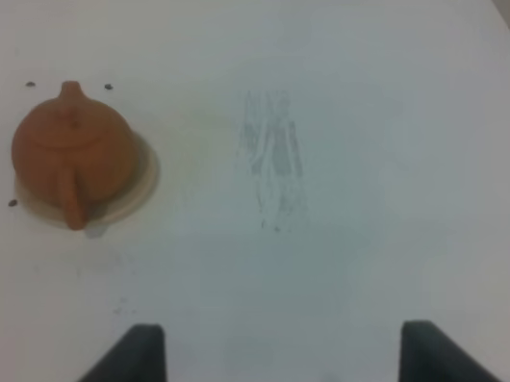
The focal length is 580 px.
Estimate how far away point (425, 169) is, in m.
0.49
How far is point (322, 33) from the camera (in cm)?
60.0
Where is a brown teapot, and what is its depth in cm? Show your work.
Pixel: (74, 154)
Opposite edges: (32, 110), (115, 193)
Size in the image = √((115 − 32)² + (193 − 110)²) = 117 px
Physical size ≈ 8.5 cm
Distance = focal length × physical size / size in the image = 580 × 8.5 / 117 = 42.1 cm
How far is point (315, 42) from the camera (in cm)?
59.1
